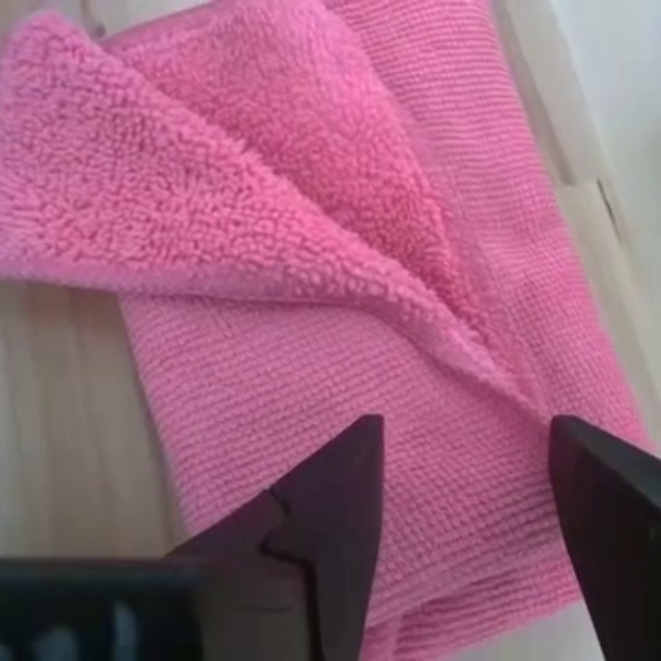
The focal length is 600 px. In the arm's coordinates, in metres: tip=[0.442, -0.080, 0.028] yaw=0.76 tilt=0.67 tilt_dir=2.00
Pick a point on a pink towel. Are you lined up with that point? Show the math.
Pink towel: at (355, 276)
Going straight down, the gripper lands at: (445, 441)
Error right in the picture ~ -0.021 m
Error up in the picture ~ 0.032 m
Picture right, in the arm's axes = (cos(yaw), sin(yaw)) = (cos(0.76), sin(0.76)) = (0.725, 0.689)
Picture up, in the arm's axes = (-sin(yaw), cos(yaw)) = (-0.689, 0.725)
Move = error right * picture right + error up * picture up = -0.021 * (0.725, 0.689) + 0.032 * (-0.689, 0.725) = (-0.037, 0.009) m
Goal = tip + move = (0.442, -0.080) + (-0.037, 0.009) = (0.405, -0.071) m
Length of the move = sqrt((-0.037)**2 + 0.009**2) = 0.038 m
Lined up (within 0.02 m)? 0.038 >= 0.02, so no
